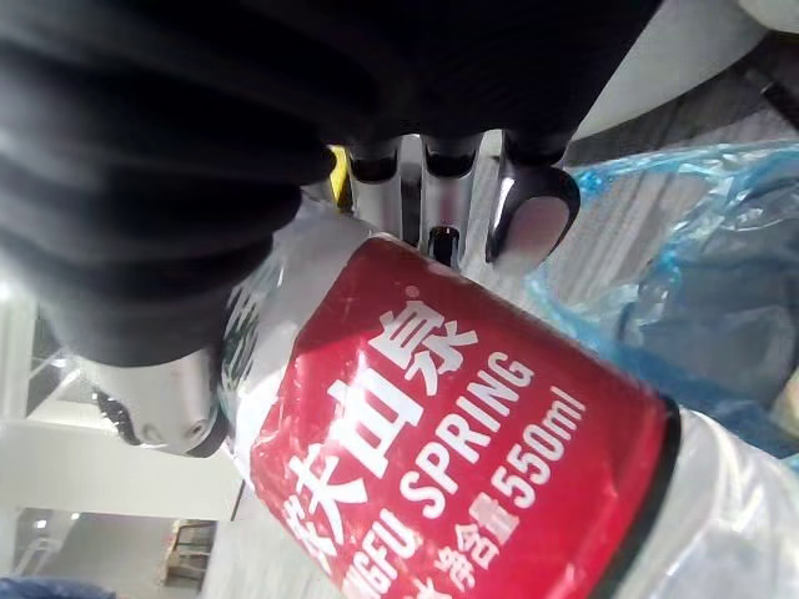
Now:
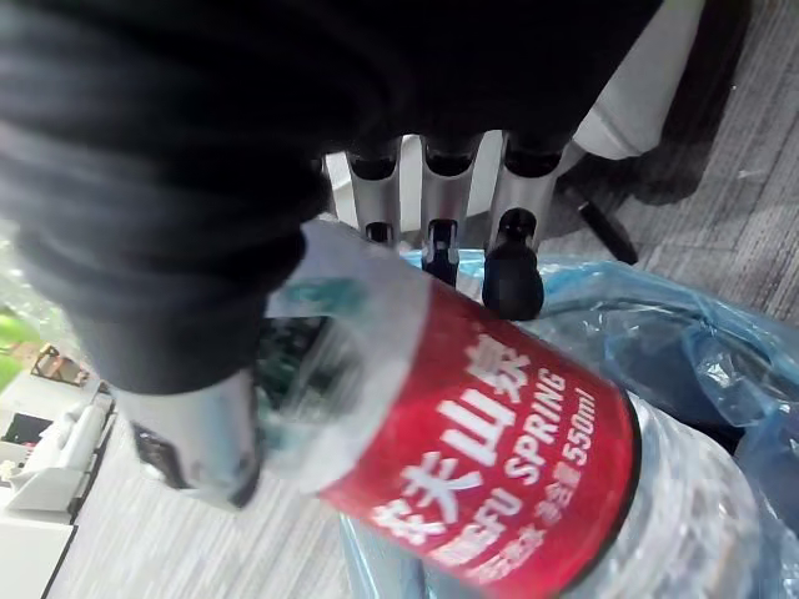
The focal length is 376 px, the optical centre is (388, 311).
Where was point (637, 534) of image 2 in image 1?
out of view
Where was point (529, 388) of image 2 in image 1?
moved
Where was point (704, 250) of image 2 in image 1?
out of view
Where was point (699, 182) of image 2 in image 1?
out of view
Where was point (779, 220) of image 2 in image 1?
out of view
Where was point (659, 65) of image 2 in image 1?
out of view
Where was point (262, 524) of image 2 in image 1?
hidden
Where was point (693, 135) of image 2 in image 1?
out of view
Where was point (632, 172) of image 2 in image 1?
out of view
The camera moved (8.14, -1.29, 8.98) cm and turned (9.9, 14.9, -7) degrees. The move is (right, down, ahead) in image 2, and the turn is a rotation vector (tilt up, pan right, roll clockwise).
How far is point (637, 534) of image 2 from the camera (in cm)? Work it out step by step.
Same point in image 1: out of view, so can't triangulate
Estimated depth ≈ 9.4 cm
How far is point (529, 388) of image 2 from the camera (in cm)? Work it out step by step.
Same point in image 1: it moved, so can't triangulate
Estimated depth ≈ 9.1 cm
